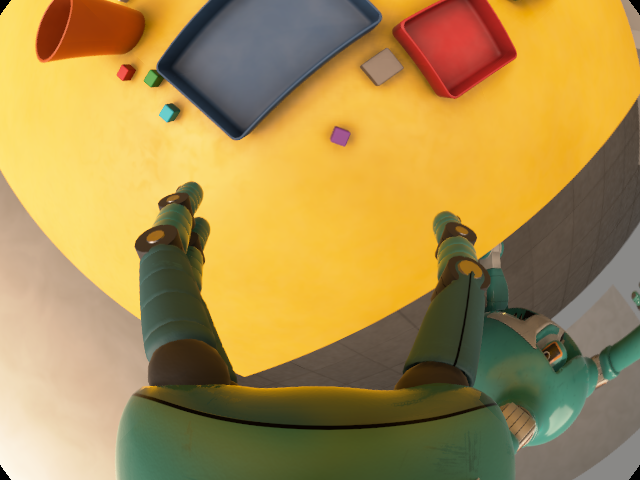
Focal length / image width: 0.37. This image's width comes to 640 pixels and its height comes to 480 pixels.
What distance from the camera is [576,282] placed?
68.52 inches

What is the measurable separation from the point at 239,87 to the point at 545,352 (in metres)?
0.780

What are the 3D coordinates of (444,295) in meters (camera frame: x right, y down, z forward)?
(0.042, 0.019, 0.071)

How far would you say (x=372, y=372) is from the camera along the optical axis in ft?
7.633

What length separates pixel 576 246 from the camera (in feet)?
4.540

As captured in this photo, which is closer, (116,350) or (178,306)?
(178,306)

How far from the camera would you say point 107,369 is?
3.146 feet

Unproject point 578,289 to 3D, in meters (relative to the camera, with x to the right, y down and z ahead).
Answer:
(3.717, 0.712, 1.849)

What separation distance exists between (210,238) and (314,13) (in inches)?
13.00

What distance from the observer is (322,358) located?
207.0cm

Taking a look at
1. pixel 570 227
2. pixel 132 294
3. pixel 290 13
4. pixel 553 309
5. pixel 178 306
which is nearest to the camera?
pixel 178 306

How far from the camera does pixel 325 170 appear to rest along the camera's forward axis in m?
0.280

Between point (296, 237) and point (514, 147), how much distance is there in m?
0.362

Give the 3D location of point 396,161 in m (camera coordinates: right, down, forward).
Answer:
(0.095, -0.098, 0.273)

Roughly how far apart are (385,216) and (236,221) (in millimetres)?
209

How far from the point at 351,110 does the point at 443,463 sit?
0.283 m

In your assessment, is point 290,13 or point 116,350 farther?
point 116,350

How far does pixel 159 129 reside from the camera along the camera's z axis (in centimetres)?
23.5

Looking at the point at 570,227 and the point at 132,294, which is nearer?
the point at 132,294

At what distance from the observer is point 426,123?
0.243 metres

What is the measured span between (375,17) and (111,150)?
38.9 cm

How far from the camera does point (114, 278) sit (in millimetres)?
389

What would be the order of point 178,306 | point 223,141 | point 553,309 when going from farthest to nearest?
point 553,309 → point 223,141 → point 178,306
